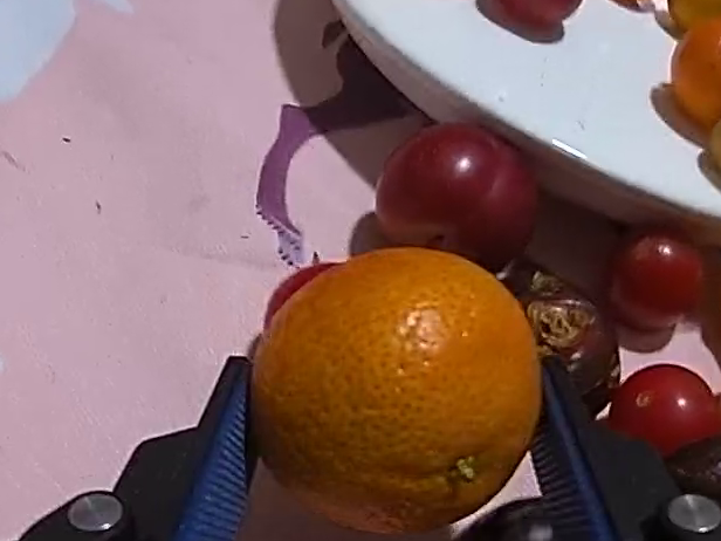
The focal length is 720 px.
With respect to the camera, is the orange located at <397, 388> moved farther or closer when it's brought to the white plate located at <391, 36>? farther
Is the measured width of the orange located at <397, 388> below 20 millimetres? No.
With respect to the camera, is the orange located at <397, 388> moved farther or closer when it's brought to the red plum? farther
